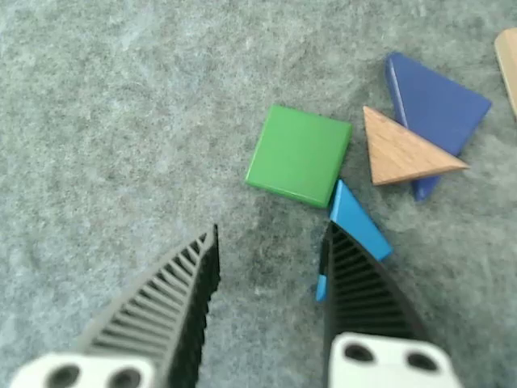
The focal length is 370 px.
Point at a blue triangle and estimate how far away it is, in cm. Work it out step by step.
Position in the image: (444, 112)
Endpoints: (386, 77), (474, 129)
Apparent span = √((474 − 386)² + (129 − 77)²) = 102 px
Real span ≈ 3.7 cm
Distance = focal length × real span / apparent span = 370 × 3.7 / 102 = 13.4 cm
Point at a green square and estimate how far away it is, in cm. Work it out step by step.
Position in the image: (296, 161)
Endpoints: (285, 195), (312, 114)
Apparent span = √((312 − 285)² + (195 − 114)²) = 85 px
Real span ≈ 3.2 cm
Distance = focal length × real span / apparent span = 370 × 3.2 / 85 = 13.9 cm
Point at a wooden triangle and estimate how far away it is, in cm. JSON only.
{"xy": [402, 157], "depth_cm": 12.7}
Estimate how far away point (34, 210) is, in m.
0.15
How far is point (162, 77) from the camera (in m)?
0.16
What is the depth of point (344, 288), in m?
0.09
